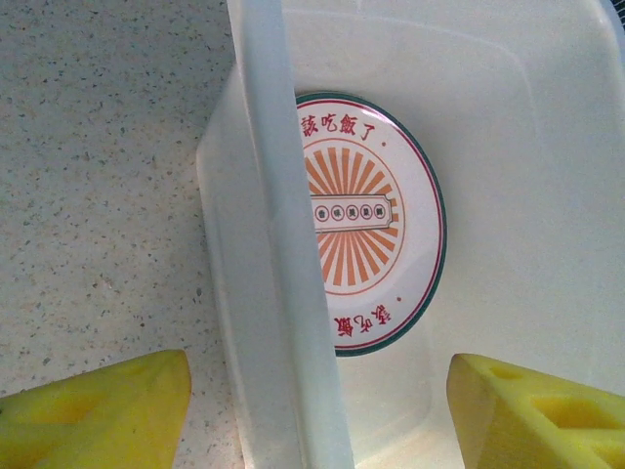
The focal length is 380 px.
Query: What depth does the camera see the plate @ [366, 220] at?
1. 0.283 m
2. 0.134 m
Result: 1
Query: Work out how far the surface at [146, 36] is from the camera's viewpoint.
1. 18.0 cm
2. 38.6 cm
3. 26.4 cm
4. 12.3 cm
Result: 3
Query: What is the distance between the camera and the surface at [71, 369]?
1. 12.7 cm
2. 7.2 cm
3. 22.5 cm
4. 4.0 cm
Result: 3
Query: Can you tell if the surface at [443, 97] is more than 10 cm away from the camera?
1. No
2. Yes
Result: 2
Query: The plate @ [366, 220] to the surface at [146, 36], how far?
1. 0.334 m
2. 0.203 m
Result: 2
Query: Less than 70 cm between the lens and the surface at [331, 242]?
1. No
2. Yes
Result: 2
